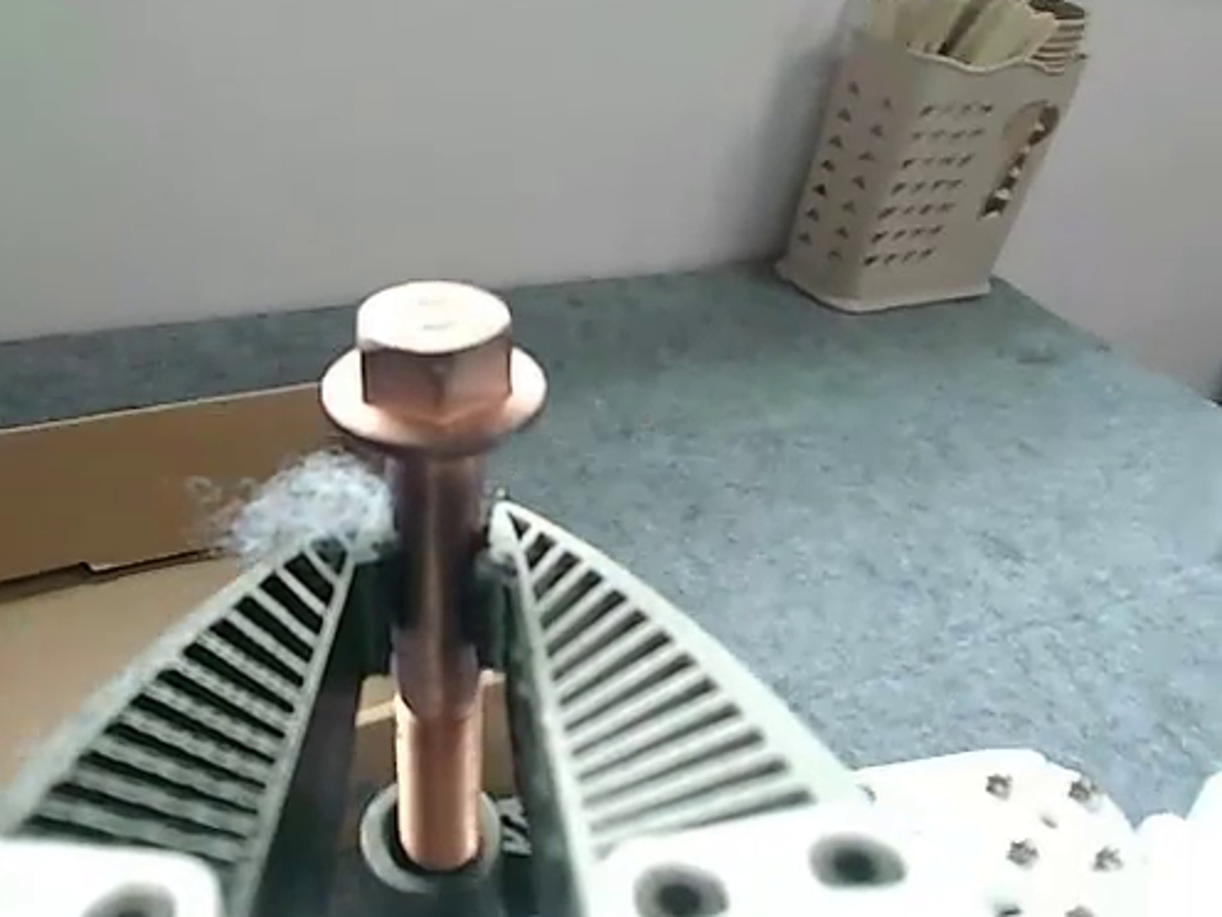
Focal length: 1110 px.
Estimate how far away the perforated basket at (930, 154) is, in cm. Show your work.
Physical size ≈ 15.5 cm
Edges: (887, 307), (961, 64)
Apparent size = √((961 − 887)² + (307 − 64)²) = 254 px
Distance = focal length × physical size / apparent size = 1110 × 15.5 / 254 = 67.7 cm
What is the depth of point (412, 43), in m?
0.53
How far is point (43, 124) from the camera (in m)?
0.47
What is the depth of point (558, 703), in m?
0.10
